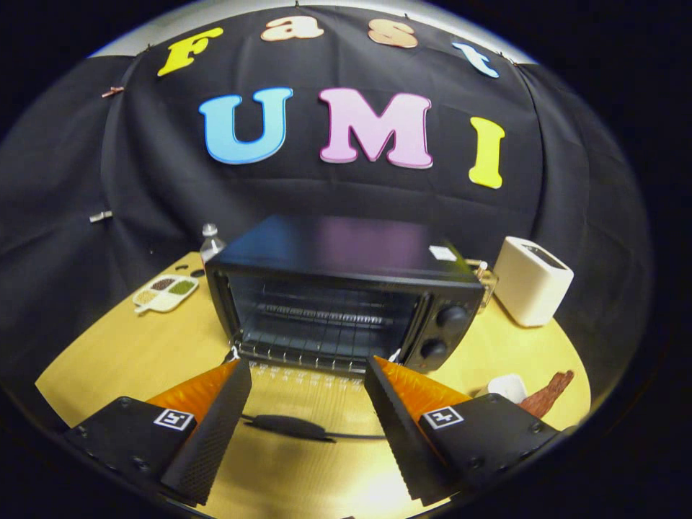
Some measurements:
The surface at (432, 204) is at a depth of 72.5 centimetres.
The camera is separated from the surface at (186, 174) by 63.7 centimetres.
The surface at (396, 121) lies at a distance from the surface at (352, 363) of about 73.1 centimetres.
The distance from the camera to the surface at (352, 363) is 28.5 centimetres.
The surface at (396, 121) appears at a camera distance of 59.8 centimetres.
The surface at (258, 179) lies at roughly 68.1 centimetres from the camera.
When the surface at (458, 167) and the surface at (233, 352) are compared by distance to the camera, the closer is the surface at (233, 352).
